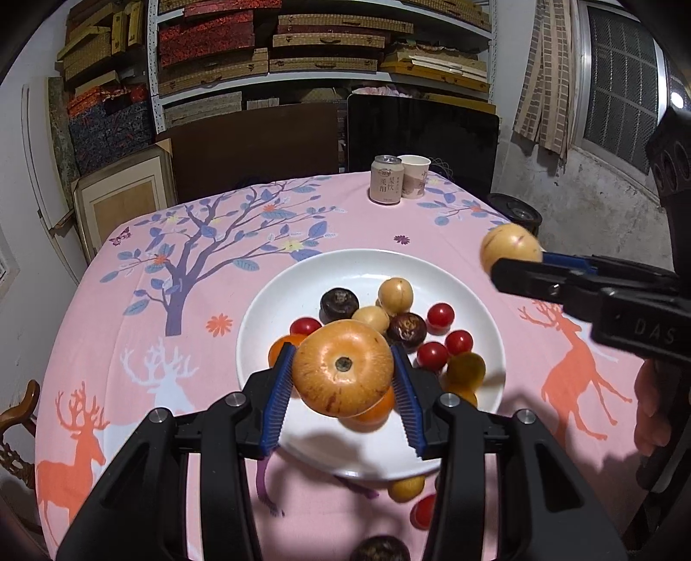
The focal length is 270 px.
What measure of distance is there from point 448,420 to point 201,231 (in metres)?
0.493

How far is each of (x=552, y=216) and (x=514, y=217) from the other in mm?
307

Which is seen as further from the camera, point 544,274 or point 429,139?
point 429,139

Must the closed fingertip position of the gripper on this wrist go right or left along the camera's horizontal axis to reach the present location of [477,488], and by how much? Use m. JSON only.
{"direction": "right", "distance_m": 0.031}

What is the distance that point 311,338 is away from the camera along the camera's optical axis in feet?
0.363

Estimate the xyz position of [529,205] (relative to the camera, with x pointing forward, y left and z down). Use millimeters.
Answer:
(1289, -1164, -486)

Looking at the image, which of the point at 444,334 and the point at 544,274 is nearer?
the point at 544,274

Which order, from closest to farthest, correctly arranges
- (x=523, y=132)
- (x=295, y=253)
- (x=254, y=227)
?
1. (x=295, y=253)
2. (x=254, y=227)
3. (x=523, y=132)

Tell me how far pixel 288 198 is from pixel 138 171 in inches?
39.81

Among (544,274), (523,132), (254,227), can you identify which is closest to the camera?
(544,274)

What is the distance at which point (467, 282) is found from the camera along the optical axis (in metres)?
0.346

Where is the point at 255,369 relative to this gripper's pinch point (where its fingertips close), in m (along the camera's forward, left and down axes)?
(0.089, 0.076, 0.041)

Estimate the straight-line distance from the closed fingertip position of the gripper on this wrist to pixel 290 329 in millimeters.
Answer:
131

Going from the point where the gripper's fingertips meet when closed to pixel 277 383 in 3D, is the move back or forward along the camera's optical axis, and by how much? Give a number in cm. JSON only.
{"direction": "back", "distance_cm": 4.1}

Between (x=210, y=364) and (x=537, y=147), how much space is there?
1.796 m

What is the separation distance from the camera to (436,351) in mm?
223

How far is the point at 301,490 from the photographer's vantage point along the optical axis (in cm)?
16.1

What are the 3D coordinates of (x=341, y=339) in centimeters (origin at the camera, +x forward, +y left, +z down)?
(10.7, 0.0, 2.3)

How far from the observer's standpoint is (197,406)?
0.207 m

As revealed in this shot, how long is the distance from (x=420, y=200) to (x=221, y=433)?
1.836ft

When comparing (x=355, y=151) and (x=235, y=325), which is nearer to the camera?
(x=235, y=325)

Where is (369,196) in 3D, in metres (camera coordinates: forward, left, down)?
(0.537, -0.058, -0.185)

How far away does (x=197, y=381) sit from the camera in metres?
0.227

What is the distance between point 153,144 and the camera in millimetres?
895

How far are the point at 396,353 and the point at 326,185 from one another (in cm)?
52.6

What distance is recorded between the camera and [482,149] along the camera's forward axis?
1.343m

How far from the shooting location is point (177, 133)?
93.1 centimetres
